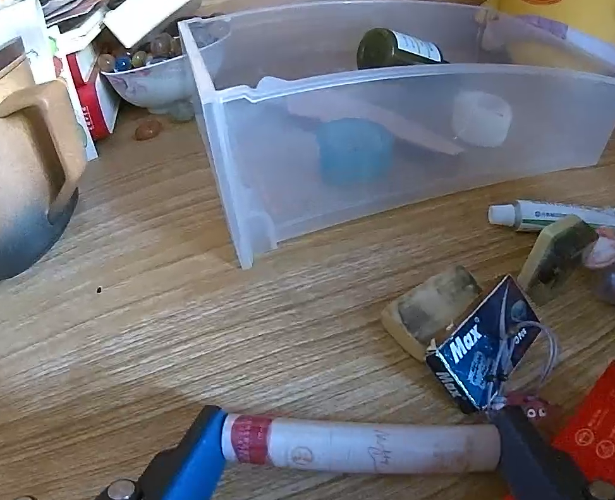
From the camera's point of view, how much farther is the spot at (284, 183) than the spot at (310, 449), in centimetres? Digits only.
5.0
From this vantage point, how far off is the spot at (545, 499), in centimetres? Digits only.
6.0
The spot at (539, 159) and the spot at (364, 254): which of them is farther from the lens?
spot at (539, 159)
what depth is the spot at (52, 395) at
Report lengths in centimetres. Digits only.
12.8
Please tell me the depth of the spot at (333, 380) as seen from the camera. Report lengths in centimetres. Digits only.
12.7
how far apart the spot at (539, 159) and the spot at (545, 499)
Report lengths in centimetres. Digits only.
19.4
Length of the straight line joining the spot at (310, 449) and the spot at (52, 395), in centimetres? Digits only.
11.2
